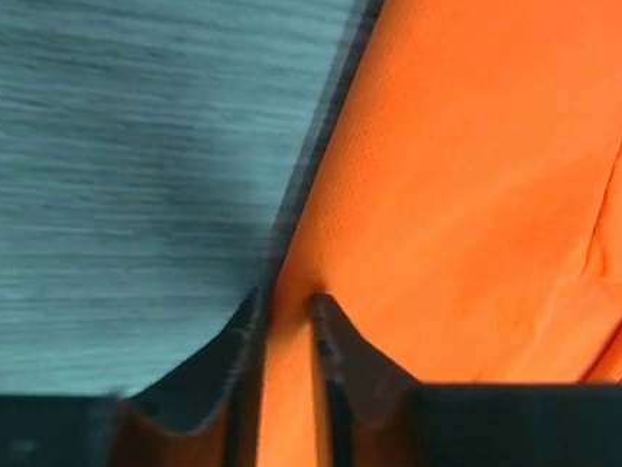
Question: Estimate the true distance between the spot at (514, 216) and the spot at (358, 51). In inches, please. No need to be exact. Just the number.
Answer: 3

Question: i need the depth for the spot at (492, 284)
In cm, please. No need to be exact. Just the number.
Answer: 18

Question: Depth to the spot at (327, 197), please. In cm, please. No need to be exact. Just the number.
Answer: 14

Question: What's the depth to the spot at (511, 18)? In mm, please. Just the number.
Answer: 139

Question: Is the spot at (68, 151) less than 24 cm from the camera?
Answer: Yes.

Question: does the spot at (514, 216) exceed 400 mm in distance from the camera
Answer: No.

